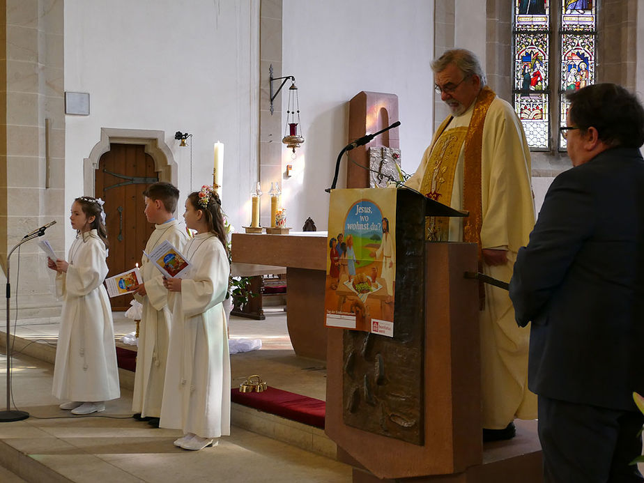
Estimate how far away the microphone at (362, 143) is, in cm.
310.4
